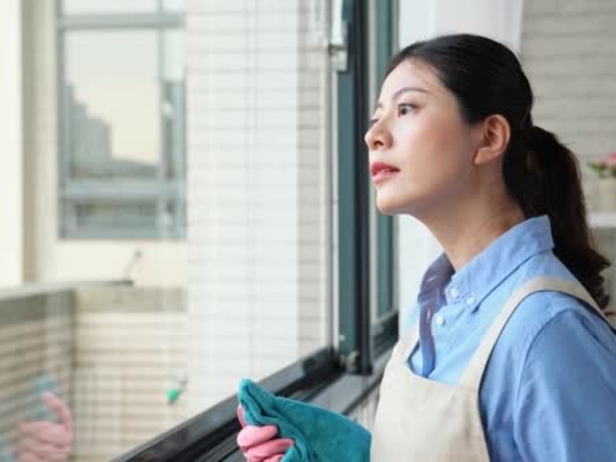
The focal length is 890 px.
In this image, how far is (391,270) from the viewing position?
12.2ft

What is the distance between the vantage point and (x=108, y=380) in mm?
2739

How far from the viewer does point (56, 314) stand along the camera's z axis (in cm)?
235

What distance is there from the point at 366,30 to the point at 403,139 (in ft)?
5.70

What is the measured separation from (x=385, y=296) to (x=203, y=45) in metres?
1.50

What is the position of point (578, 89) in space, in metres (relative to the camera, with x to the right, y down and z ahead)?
(1.13, -0.59, 3.75)

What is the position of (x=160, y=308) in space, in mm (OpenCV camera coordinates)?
(-480, 252, 2902)

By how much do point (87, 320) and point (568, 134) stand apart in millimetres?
2195

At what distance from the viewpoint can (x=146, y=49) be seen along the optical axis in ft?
9.05

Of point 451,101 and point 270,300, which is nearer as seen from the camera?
point 451,101

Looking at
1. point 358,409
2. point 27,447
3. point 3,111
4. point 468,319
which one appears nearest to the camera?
point 468,319

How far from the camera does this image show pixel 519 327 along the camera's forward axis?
3.13ft

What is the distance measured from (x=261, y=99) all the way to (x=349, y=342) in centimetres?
78

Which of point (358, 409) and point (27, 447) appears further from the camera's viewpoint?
point (358, 409)

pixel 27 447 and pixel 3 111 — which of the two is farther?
pixel 3 111

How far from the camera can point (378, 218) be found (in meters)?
3.29

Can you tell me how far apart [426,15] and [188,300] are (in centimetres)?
114

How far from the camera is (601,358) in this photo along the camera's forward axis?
92cm

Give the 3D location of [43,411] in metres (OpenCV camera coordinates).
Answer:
(-0.62, 0.43, 2.11)

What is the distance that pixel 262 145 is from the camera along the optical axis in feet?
8.35

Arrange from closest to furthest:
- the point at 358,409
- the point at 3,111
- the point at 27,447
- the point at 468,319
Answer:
the point at 468,319 < the point at 27,447 < the point at 3,111 < the point at 358,409

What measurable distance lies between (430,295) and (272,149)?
4.50 feet

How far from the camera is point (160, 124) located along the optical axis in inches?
111
